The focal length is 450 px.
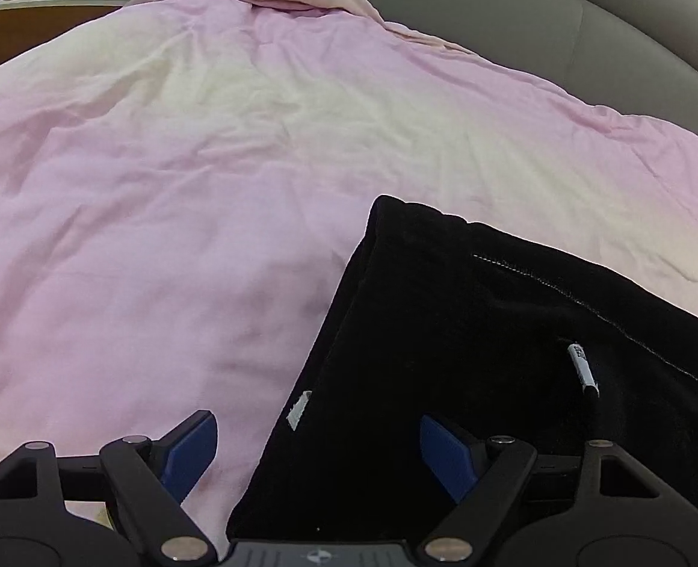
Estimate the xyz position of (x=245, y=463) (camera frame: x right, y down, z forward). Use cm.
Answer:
(-4.3, 7.5, 17.3)

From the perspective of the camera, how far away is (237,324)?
0.221 meters

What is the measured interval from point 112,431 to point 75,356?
0.144ft

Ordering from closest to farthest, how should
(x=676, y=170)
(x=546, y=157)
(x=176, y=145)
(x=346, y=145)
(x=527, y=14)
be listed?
1. (x=176, y=145)
2. (x=346, y=145)
3. (x=546, y=157)
4. (x=676, y=170)
5. (x=527, y=14)

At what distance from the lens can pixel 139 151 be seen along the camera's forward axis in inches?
11.70

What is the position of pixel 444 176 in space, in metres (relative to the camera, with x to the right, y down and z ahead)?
(0.083, -0.093, 0.376)

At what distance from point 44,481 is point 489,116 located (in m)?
0.568

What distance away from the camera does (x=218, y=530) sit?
0.144 metres

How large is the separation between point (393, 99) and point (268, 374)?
365 mm

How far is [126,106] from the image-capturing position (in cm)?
33.9

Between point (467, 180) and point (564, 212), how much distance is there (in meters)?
0.113

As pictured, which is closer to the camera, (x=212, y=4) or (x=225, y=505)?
(x=225, y=505)

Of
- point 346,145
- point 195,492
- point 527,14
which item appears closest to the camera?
point 195,492

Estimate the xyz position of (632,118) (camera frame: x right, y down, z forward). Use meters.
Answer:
(0.572, -0.337, 0.728)

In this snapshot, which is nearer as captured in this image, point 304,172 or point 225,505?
point 225,505

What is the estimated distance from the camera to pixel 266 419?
0.191 m

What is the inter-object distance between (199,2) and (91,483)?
26.28 inches

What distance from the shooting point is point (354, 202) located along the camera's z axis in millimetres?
317

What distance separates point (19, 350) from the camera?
17.0cm

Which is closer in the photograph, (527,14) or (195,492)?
(195,492)

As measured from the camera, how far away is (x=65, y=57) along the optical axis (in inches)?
12.98

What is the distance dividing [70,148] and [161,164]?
7.6cm

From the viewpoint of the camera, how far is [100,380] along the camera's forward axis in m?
0.177
